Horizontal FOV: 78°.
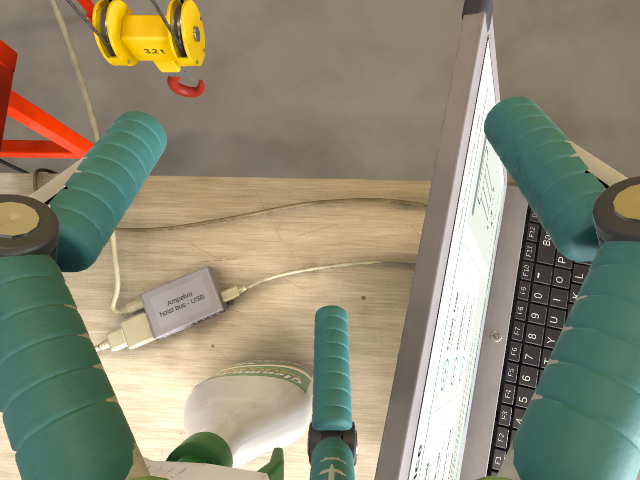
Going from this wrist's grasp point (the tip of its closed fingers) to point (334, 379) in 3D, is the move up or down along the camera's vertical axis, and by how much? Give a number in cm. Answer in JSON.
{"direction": "down", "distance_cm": 6.1}

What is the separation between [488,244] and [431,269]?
181mm

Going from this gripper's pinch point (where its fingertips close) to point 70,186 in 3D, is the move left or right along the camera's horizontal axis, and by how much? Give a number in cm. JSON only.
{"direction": "left", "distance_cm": 5.3}

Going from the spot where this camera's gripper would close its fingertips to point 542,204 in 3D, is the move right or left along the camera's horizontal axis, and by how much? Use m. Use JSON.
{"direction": "right", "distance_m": 0.042}

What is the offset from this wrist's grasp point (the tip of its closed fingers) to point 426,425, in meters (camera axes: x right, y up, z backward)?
(0.049, -0.101, -0.062)

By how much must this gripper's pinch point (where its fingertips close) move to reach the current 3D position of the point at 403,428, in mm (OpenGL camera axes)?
(32, -88, -33)

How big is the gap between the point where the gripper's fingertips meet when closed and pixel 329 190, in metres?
0.335

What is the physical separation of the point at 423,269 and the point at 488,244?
18.1cm

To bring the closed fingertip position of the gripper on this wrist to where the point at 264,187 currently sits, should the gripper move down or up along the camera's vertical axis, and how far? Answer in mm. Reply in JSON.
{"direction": "up", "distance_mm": 50}

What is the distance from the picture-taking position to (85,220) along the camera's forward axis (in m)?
0.077

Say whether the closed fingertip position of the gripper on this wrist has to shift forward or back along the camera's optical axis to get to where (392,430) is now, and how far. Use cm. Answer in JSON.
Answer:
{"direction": "forward", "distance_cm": 3.5}

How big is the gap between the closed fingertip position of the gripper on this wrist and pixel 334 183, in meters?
0.338

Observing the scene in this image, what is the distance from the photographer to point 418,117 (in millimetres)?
1475

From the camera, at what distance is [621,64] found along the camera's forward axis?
1475 millimetres

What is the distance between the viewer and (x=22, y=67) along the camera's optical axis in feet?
5.178

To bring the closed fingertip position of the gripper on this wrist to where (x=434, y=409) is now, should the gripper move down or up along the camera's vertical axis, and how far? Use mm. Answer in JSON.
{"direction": "down", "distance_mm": 99}

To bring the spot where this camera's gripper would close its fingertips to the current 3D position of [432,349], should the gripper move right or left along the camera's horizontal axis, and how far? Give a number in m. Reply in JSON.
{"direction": "right", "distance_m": 0.049}

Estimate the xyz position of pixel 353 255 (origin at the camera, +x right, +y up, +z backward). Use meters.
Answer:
(0.038, -0.018, -0.448)

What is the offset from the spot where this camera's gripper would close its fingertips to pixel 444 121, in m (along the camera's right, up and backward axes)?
(0.056, 0.045, -0.057)

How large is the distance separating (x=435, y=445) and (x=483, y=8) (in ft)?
0.753
